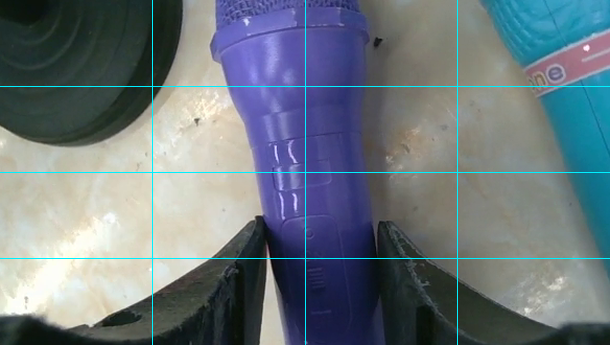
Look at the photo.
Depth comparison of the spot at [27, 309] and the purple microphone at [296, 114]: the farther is the spot at [27, 309].
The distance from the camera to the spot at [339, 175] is 0.13 m.
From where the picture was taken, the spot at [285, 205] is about 0.13 m away.
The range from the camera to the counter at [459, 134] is 0.15 m.
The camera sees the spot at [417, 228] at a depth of 0.16 m.
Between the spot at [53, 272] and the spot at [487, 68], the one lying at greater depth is the spot at [53, 272].
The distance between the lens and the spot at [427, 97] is 0.16 m.
